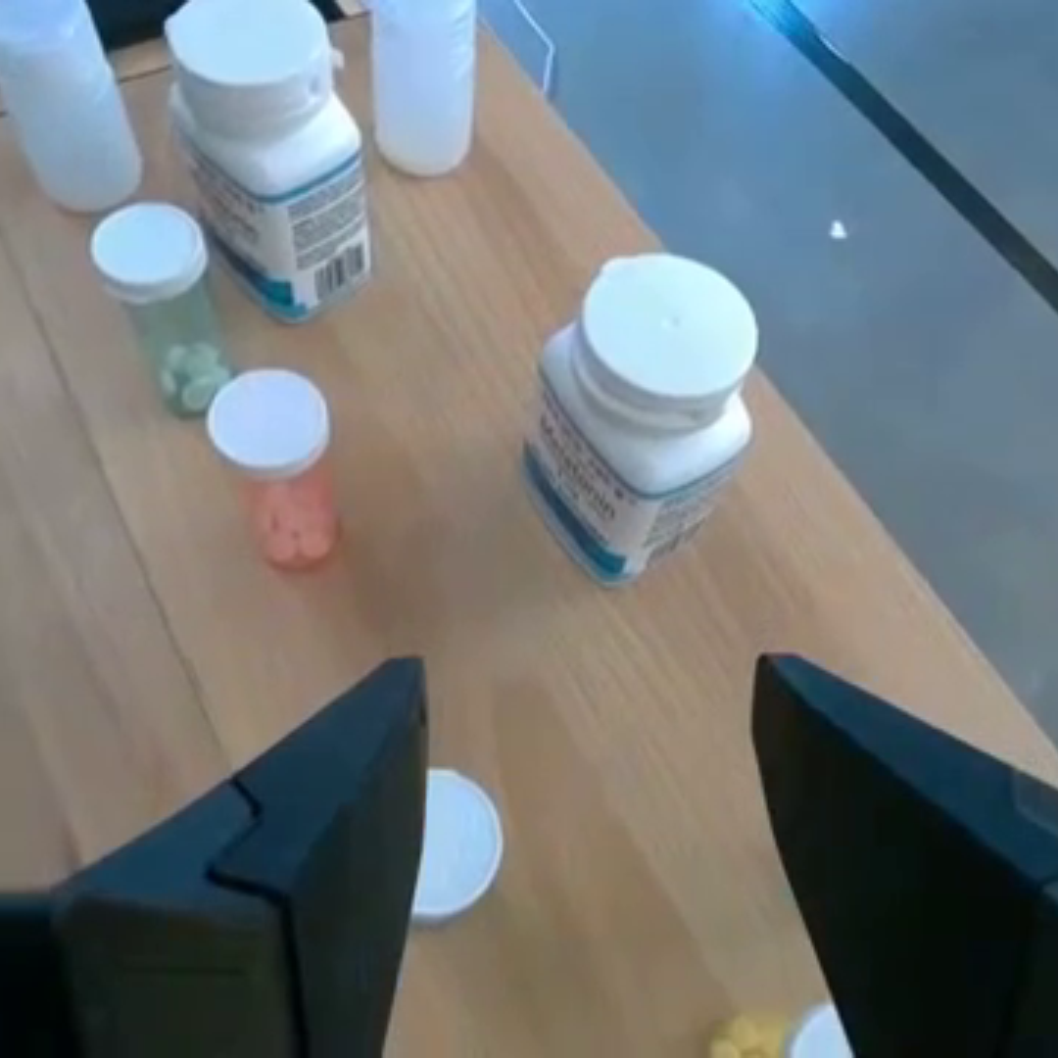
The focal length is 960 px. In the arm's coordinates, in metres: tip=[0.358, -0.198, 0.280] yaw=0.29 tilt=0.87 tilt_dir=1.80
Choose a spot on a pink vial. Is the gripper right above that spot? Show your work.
Pink vial: at (271, 430)
Going straight down, the gripper lands at: (514, 889)
Gap right in the picture ≈ -0.059 m
Gap up in the picture ≈ 0.085 m
Picture right, in the arm's axes = (cos(yaw), sin(yaw)) = (cos(0.29), sin(0.29)) = (0.958, 0.286)
Picture up, in the arm's axes = (-sin(yaw), cos(yaw)) = (-0.286, 0.958)
Move = gap right × picture right + gap up × picture up = -0.059 × (0.958, 0.286) + 0.085 × (-0.286, 0.958) = (-0.081, 0.065) m
Target = tip + move = (0.358, -0.198) + (-0.081, 0.065) = (0.277, -0.133) m
Distance to move = √((-0.081)² + 0.065²) = 0.104 m
Lined up (within 0.02 m)? 0.104 ≥ 0.02, so no
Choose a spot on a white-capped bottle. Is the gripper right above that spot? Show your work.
White-capped bottle: at (95, 157)
Going straight down, the gripper lands at: (514, 889)
Gap right in the picture ≈ -0.134 m
Gap up in the picture ≈ 0.208 m
Picture right, in the arm's axes = (cos(yaw), sin(yaw)) = (cos(0.29), sin(0.29)) = (0.958, 0.286)
Picture up, in the arm's axes = (-sin(yaw), cos(yaw)) = (-0.286, 0.958)
Move = gap right × picture right + gap up × picture up = -0.134 × (0.958, 0.286) + 0.208 × (-0.286, 0.958) = (-0.188, 0.161) m
Target = tip + move = (0.358, -0.198) + (-0.188, 0.161) = (0.170, -0.037) m
Distance to move = √((-0.188)² + 0.161²) = 0.248 m
Lined up (within 0.02 m)? 0.248 ≥ 0.02, so no
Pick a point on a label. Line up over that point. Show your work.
Label: at (292, 236)
Going straight down, the gripper lands at: (514, 889)
Gap right in the picture ≈ -0.067 m
Gap up in the picture ≈ 0.165 m
Picture right, in the arm's axes = (cos(yaw), sin(yaw)) = (cos(0.29), sin(0.29)) = (0.958, 0.286)
Picture up, in the arm's axes = (-sin(yaw), cos(yaw)) = (-0.286, 0.958)
Move = gap right × picture right + gap up × picture up = -0.067 × (0.958, 0.286) + 0.165 × (-0.286, 0.958) = (-0.111, 0.139) m
Target = tip + move = (0.358, -0.198) + (-0.111, 0.139) = (0.247, -0.059) m
Distance to move = √((-0.111)² + 0.139²) = 0.178 m
Already lined up (within 0.02 m)? 0.178 ≥ 0.02, so no
